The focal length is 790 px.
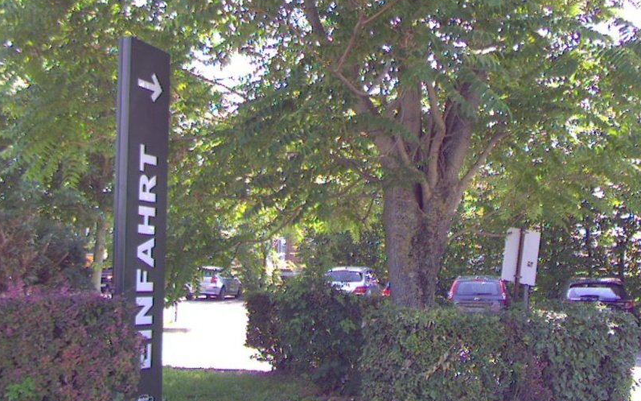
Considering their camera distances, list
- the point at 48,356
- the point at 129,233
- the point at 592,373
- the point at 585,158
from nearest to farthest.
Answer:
1. the point at 48,356
2. the point at 129,233
3. the point at 592,373
4. the point at 585,158

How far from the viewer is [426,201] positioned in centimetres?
854

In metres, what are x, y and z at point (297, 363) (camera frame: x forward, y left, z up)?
(7.68, 0.23, -1.54)

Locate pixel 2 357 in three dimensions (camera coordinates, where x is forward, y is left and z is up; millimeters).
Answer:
(4451, 1810, -860)

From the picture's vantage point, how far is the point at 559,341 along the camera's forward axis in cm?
631

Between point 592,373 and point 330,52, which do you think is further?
point 592,373

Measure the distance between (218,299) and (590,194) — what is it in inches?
927

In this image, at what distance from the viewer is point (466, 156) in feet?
30.5

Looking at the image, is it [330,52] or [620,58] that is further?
[620,58]

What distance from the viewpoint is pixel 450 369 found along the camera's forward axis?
567 centimetres

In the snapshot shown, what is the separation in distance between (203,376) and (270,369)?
1168mm

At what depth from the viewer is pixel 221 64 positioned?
12886 mm

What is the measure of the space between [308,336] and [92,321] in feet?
10.2

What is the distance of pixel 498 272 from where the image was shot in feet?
30.0

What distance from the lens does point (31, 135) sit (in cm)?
915

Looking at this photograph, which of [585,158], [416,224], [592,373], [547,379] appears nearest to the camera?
[547,379]

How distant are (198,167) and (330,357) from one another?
321 centimetres

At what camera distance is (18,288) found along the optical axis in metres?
4.83

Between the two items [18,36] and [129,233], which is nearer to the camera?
[129,233]

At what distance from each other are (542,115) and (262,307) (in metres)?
4.54

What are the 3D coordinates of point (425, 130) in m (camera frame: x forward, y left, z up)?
(8.35, -1.09, 0.70)

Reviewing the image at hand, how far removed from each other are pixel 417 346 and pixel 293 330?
7.31 ft

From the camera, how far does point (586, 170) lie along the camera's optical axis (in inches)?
340
